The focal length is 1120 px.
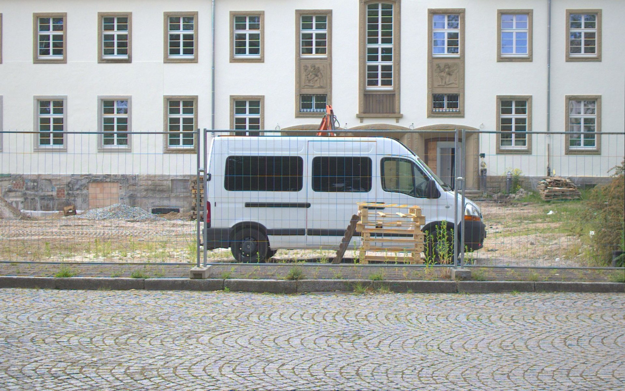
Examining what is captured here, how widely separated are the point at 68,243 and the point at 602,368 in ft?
67.7

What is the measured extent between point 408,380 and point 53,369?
8.74 ft

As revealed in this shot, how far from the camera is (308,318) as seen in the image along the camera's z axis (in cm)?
1119

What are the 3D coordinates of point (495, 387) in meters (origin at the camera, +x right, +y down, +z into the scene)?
(1.31, 1.38, 7.92)

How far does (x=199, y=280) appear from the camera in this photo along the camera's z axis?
14984 mm

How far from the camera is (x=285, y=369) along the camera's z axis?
8.34 metres

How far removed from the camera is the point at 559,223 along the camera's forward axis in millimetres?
30018

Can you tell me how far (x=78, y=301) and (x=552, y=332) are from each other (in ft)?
18.2

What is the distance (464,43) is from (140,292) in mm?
35909

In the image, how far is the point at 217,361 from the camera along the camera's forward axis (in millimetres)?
8644

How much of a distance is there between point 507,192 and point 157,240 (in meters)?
23.4

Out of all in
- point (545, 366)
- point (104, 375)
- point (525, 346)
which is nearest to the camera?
point (104, 375)

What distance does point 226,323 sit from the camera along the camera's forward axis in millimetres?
10982

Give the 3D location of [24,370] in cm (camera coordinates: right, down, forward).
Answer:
(-214, 133, 835)

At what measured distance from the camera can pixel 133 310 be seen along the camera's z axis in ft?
39.9

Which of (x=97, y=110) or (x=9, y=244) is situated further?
(x=97, y=110)

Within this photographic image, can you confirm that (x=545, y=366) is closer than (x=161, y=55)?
Yes

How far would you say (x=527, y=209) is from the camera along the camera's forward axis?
37.8 metres

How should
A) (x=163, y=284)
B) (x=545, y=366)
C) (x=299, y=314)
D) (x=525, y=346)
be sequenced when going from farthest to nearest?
1. (x=163, y=284)
2. (x=299, y=314)
3. (x=525, y=346)
4. (x=545, y=366)

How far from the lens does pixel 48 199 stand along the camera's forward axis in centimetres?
5028

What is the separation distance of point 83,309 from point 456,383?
18.1 ft

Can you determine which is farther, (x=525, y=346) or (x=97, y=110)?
(x=97, y=110)

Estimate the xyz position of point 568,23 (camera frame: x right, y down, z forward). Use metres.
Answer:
(11.16, -7.22, 48.25)
